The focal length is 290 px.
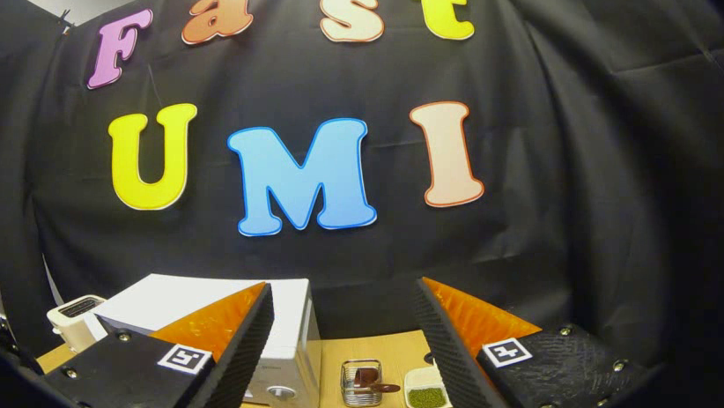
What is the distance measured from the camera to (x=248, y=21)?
1.881 ft

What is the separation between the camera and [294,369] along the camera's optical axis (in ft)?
1.056

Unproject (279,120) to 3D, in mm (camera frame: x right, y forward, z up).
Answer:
(-199, 629, 227)

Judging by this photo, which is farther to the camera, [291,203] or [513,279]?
[513,279]

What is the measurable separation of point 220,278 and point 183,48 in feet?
2.407

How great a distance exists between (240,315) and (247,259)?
58.9 cm

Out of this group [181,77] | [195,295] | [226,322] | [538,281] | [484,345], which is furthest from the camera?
[538,281]

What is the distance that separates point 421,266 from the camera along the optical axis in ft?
2.332

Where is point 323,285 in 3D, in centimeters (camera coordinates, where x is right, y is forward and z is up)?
(-9.2, 67.8, -23.7)

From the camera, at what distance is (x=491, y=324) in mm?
100

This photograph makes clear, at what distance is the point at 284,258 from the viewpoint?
2.164ft

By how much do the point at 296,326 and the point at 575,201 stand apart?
766 millimetres

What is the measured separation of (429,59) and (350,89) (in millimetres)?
257

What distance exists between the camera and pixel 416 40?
662mm

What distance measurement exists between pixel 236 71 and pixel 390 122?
0.430 metres

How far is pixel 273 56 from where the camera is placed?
1.983 ft

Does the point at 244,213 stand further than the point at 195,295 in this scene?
Yes

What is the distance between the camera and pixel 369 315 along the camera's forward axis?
0.701m

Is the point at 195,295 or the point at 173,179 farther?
the point at 173,179

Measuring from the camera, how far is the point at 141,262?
23.35 inches

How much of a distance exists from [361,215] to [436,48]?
0.577m

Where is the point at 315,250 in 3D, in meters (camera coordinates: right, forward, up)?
(-0.110, 0.669, -0.131)

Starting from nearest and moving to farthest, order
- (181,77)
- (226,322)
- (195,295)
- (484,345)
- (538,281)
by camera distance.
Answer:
(484,345) < (226,322) < (195,295) < (181,77) < (538,281)
